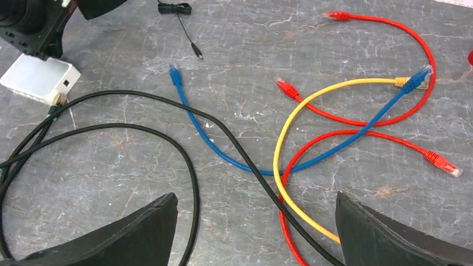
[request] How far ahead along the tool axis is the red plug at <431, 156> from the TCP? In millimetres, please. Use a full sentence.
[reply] The approach-axis offset between the TCP and the red plug at <431, 156> is 150mm.
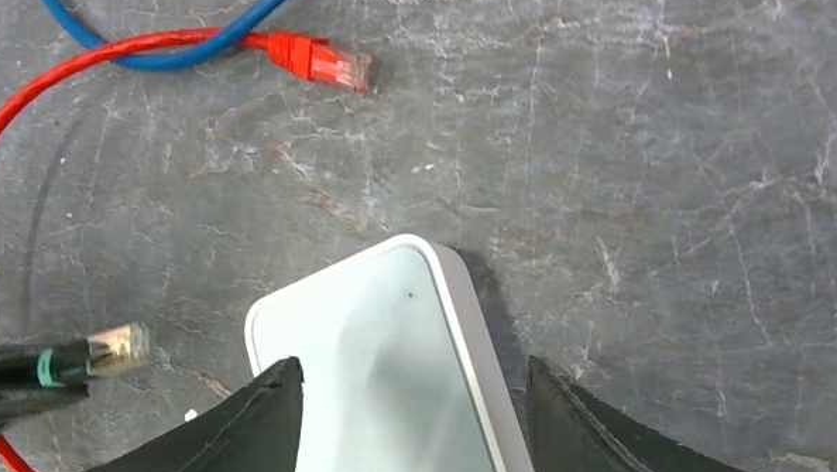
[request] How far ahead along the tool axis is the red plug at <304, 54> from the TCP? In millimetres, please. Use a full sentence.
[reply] The approach-axis offset between the TCP and the red plug at <304, 54> is 108mm.
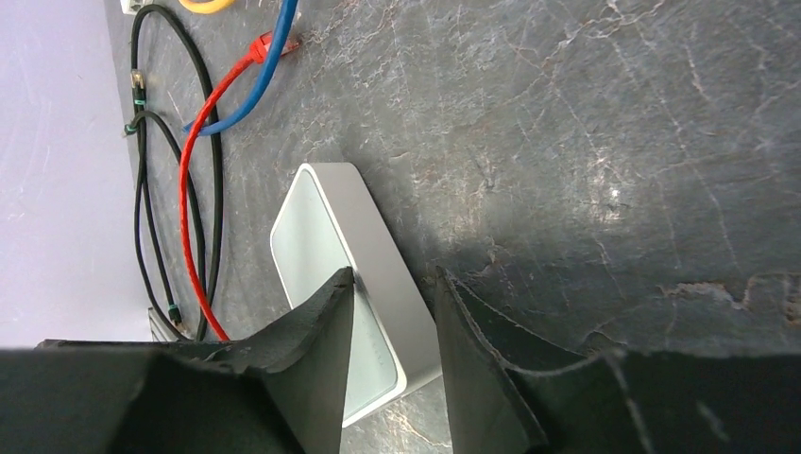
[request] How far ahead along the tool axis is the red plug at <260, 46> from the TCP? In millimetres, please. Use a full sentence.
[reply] The approach-axis offset between the TCP and the red plug at <260, 46> is 134mm.
